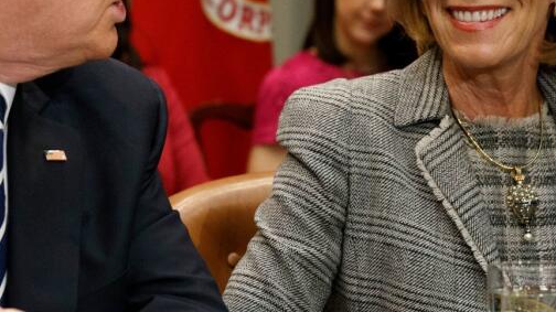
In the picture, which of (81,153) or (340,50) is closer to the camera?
(81,153)

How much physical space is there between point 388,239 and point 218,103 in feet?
8.05

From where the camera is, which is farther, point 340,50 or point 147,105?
point 340,50

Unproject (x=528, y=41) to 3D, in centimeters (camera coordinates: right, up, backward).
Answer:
(38, 18, -226)

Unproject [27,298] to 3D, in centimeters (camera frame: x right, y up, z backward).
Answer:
(-27, -15, -159)

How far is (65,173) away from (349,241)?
559 millimetres

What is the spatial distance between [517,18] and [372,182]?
0.36 metres

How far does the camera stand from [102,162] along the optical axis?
1.73 m

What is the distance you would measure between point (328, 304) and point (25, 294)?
2.22 feet

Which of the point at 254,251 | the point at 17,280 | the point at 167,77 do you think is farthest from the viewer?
the point at 167,77

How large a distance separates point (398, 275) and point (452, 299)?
3.2 inches

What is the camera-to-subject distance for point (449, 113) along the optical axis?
2.19 m

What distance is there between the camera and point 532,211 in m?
2.19

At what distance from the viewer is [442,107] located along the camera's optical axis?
2.18 m

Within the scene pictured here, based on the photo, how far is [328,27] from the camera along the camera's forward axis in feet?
14.8

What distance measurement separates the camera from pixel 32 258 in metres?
1.61

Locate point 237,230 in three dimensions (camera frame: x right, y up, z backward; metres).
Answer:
(-0.06, -0.11, -2.17)

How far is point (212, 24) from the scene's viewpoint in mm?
4487

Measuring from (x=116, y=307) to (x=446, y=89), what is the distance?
730 millimetres

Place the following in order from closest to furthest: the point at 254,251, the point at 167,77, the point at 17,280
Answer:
the point at 17,280, the point at 254,251, the point at 167,77

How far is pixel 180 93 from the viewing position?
4473mm

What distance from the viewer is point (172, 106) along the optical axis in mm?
4196
